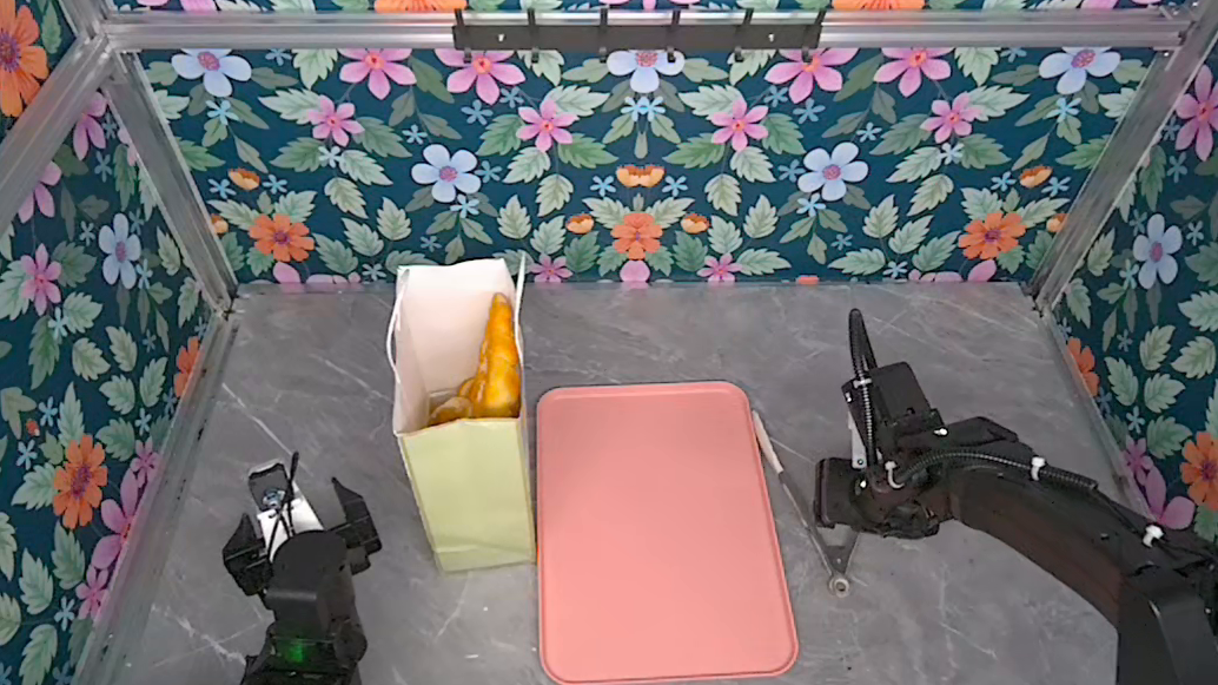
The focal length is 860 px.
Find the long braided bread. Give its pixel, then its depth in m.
(494, 389), 0.892 m
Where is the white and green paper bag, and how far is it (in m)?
(471, 480), 0.834 m
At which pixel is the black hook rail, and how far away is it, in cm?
(530, 38), 93.7 cm
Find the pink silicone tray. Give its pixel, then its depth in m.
(661, 550), 0.972 m
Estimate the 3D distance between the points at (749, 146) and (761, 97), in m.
0.072
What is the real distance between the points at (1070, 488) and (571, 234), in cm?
76.3
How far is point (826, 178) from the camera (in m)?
1.132
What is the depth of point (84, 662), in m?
0.954
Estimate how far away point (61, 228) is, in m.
0.929
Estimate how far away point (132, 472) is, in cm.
106.9
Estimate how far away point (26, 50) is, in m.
0.859
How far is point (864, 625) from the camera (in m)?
0.924
